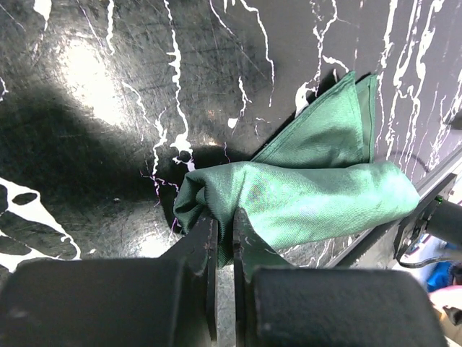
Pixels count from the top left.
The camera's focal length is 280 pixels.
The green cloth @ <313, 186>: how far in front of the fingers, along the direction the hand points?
2.8 centimetres
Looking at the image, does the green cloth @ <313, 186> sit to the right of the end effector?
Yep
